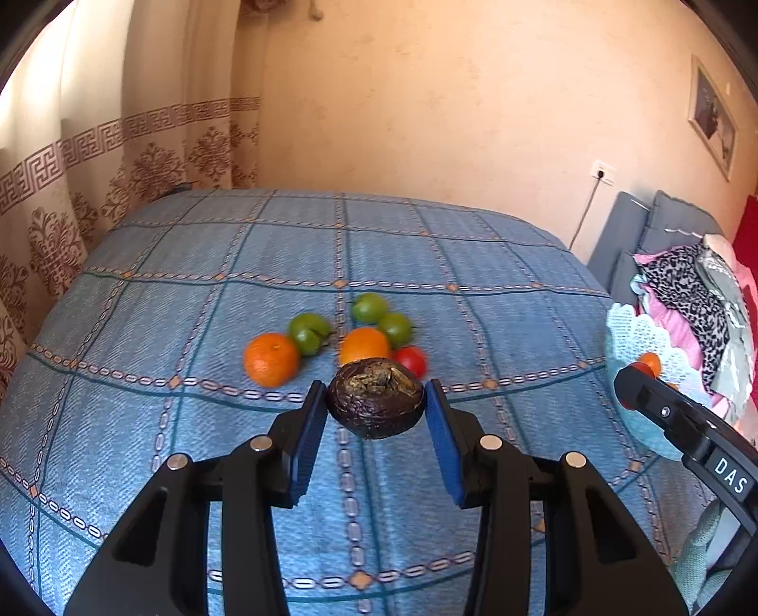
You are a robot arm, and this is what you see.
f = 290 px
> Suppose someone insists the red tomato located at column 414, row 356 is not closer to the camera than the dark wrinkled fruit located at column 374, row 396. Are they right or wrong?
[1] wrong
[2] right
2
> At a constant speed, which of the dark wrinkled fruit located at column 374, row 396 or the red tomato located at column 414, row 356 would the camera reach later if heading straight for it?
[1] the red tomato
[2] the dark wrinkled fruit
1
